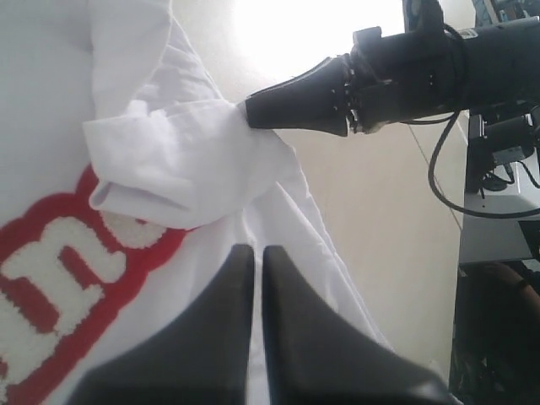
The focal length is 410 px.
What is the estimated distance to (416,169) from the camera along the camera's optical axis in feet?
2.01

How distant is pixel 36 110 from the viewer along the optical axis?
0.20m

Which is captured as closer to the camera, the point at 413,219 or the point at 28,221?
the point at 28,221

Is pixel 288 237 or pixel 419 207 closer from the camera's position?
pixel 288 237

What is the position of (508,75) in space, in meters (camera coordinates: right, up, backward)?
(0.138, 0.062, -0.241)

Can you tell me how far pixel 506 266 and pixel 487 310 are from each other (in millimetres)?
212

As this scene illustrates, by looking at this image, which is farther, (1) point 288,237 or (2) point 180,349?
(1) point 288,237

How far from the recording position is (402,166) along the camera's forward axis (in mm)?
574

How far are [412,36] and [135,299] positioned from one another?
209 millimetres

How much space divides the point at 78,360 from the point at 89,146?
0.318 ft

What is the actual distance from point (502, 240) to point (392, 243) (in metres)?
0.89

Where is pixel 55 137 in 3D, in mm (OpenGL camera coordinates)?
(-103, 22, -202)

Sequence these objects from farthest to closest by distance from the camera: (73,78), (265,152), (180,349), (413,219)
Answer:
(413,219)
(265,152)
(73,78)
(180,349)

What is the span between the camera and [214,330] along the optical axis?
0.249ft

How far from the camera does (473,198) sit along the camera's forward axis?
1.20 m

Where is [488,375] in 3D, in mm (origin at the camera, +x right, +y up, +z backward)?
(815, -709, -1550)

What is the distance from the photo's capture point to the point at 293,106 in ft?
0.85

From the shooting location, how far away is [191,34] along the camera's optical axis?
1.009ft

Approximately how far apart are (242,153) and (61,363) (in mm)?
150

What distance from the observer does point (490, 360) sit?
1514mm

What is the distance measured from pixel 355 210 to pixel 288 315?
36.6 centimetres

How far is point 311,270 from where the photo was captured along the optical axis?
329 millimetres

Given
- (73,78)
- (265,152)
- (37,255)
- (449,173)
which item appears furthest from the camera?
(449,173)
